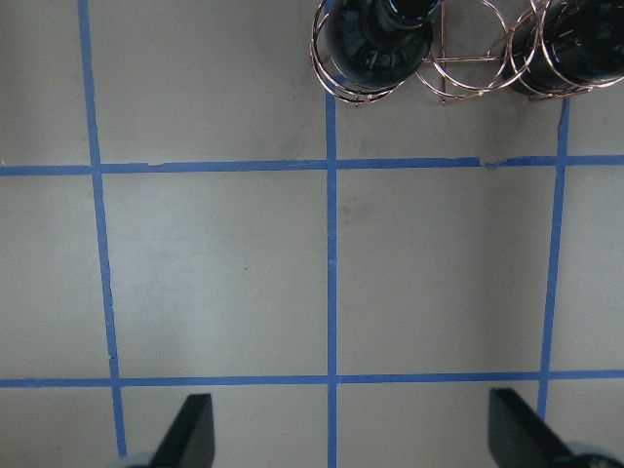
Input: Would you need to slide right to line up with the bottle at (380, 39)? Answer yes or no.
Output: Yes.
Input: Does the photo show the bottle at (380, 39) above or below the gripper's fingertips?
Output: Above.
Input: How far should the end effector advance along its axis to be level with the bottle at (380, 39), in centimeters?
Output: 11.9 centimeters.
